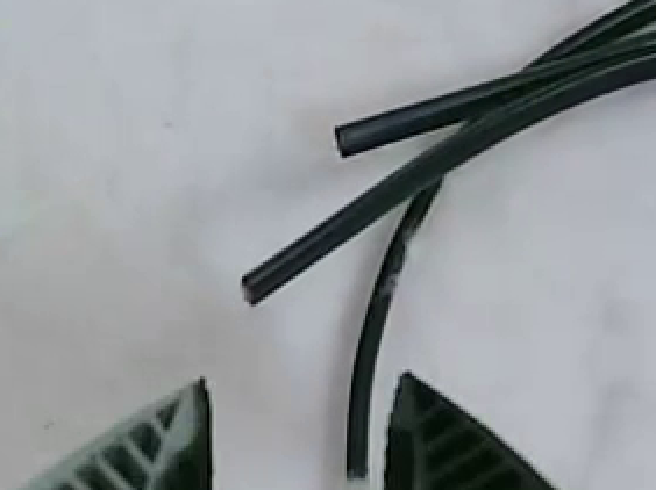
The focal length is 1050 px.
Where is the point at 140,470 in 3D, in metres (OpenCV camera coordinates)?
(-0.021, 0.025, 0.115)

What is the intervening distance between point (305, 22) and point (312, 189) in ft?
0.098

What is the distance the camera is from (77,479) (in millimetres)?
110

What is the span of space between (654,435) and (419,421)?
0.193 feet

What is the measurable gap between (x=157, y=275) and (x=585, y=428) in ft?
0.245

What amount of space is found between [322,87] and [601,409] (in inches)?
2.76

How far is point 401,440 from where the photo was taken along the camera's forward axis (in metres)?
0.124

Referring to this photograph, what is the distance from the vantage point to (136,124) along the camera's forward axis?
0.184 metres

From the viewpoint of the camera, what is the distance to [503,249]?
0.173 meters

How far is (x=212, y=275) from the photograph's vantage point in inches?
7.03

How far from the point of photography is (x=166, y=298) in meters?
0.179

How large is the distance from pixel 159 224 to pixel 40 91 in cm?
3.4

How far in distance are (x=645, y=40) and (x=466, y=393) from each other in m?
0.063

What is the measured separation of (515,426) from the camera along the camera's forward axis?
0.557 ft

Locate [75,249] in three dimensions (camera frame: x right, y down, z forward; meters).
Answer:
(-0.044, 0.001, 0.182)

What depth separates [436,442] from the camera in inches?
4.74

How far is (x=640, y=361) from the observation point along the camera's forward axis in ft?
0.553

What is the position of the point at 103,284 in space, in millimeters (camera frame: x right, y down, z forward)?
(-39, 7, 181)
